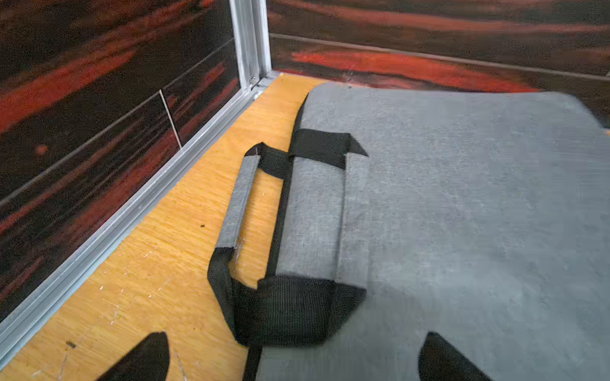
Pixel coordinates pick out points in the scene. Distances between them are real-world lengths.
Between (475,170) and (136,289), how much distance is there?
0.886 ft

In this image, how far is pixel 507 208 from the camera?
0.614ft

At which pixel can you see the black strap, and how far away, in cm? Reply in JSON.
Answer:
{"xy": [285, 309], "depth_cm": 14.1}

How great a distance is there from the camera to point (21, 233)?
0.666 ft

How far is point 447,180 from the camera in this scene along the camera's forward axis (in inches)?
8.03

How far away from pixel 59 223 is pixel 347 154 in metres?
0.278

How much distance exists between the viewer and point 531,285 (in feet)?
0.497

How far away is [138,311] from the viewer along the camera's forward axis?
0.170 metres

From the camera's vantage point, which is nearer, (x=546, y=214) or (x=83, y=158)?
(x=546, y=214)

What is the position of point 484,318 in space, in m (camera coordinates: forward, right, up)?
(0.140, 0.091, -0.061)

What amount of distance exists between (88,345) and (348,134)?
0.243 metres

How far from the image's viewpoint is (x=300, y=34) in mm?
410

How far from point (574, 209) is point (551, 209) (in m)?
0.014

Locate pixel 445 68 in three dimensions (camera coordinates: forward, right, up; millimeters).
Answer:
(377, 189, 155)

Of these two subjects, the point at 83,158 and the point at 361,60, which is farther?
the point at 361,60

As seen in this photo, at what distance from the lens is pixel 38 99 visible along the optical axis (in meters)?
0.198

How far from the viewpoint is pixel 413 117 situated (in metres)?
0.265

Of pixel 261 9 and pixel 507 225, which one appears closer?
pixel 507 225
